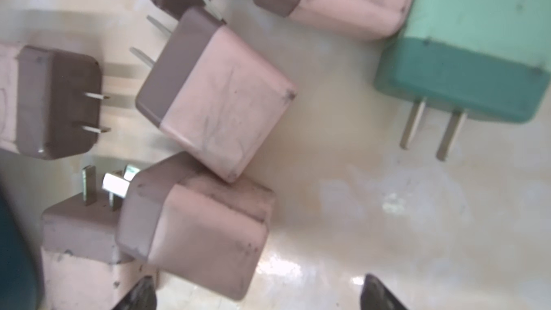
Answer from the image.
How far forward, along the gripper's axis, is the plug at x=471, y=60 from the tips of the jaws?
0.016 metres
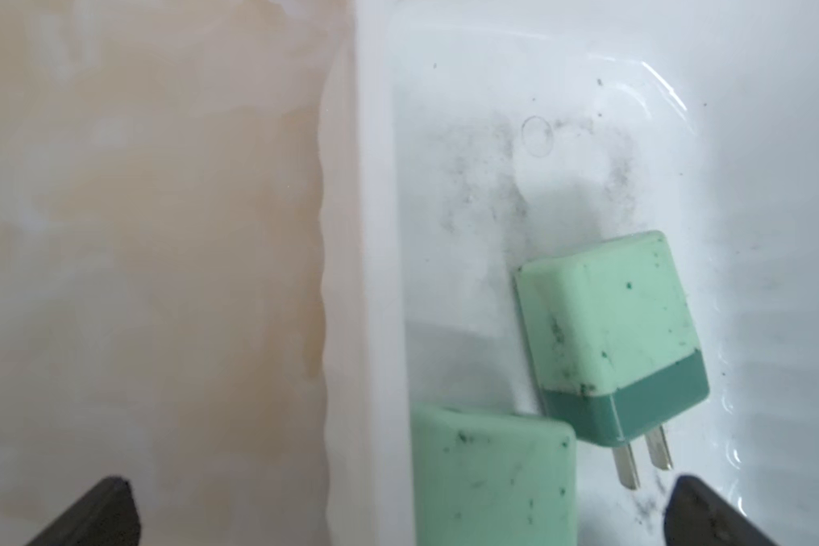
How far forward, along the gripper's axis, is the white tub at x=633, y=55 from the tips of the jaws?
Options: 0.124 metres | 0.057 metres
0.124 metres
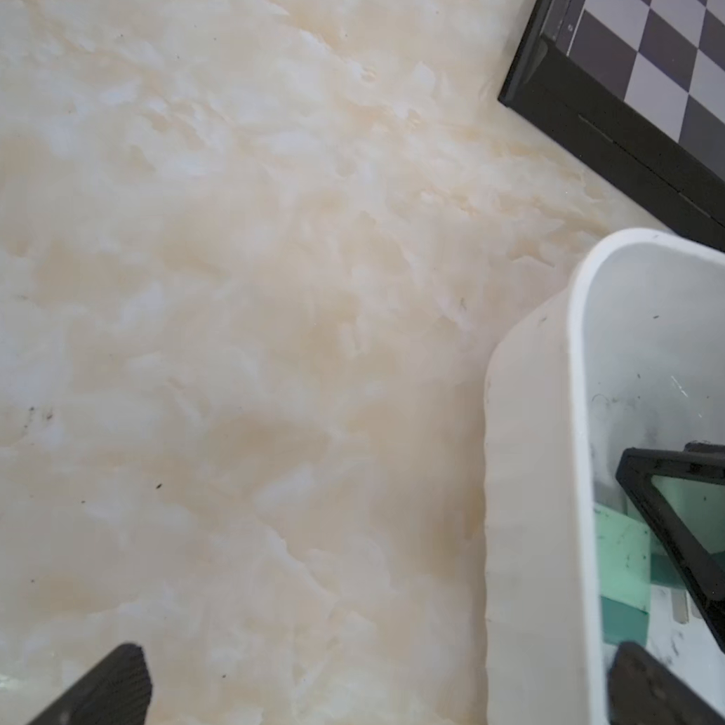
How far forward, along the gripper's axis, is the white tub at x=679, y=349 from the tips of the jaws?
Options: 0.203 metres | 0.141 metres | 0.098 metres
0.141 metres
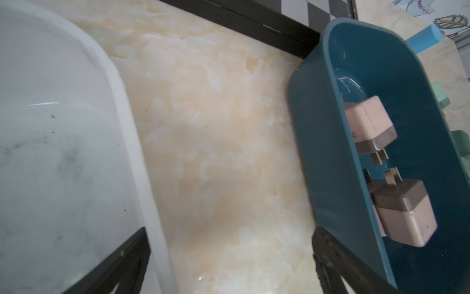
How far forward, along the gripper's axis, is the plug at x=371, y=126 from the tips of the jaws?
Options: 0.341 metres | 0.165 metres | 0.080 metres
0.080 metres
